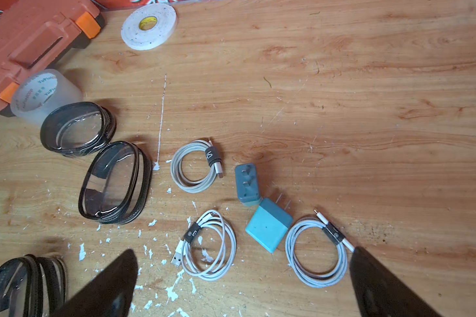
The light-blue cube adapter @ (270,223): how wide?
About 1.6 inches.

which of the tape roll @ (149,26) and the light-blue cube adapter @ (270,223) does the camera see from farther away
The tape roll lies farther out.

